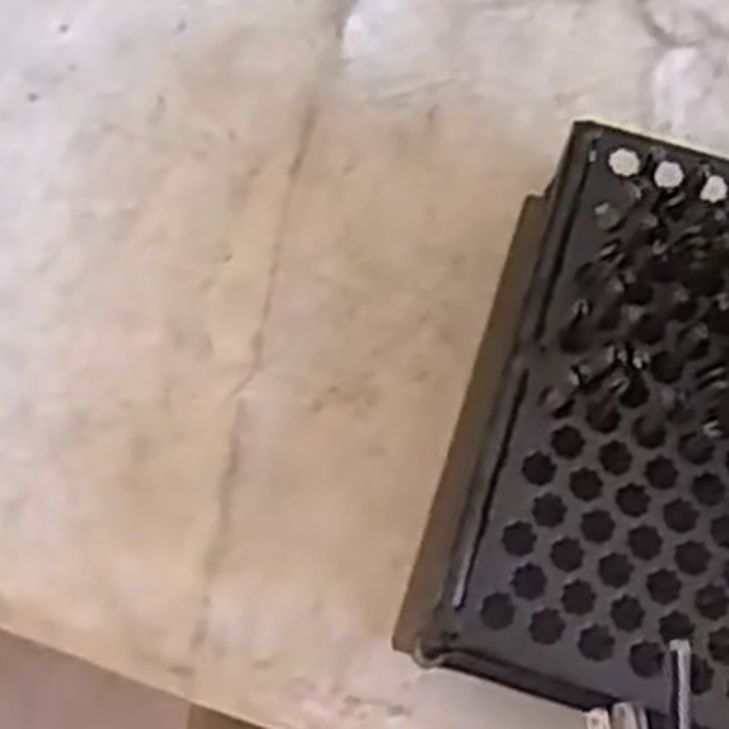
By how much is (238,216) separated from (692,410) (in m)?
0.152

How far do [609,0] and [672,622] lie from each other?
22.0cm

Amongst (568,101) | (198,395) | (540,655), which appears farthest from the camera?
(568,101)

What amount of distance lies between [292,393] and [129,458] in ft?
0.169

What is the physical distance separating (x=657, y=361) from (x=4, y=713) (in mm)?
772

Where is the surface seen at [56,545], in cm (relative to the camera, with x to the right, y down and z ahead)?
(-8.7, 5.1, 34.5)

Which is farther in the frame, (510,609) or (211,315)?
(211,315)

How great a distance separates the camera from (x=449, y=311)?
14.80 inches

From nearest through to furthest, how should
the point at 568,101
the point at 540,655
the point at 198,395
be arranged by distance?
the point at 540,655
the point at 198,395
the point at 568,101

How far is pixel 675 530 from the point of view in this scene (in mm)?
292

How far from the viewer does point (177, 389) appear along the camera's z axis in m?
0.362

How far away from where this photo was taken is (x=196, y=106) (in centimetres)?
39.0

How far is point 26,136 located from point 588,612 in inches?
9.06

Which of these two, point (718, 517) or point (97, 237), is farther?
point (97, 237)

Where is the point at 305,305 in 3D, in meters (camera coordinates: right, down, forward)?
(-0.018, -0.018, 0.372)

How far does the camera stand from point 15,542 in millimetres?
345

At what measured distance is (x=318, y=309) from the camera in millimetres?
372

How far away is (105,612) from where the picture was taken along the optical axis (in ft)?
1.120

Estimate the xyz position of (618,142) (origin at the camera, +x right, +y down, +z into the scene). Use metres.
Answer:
(0.067, -0.059, 0.326)

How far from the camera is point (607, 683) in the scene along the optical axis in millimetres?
282

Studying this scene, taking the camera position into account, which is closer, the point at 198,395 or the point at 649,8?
the point at 198,395

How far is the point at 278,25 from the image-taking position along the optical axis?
0.400 metres

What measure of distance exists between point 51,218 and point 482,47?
0.151 m
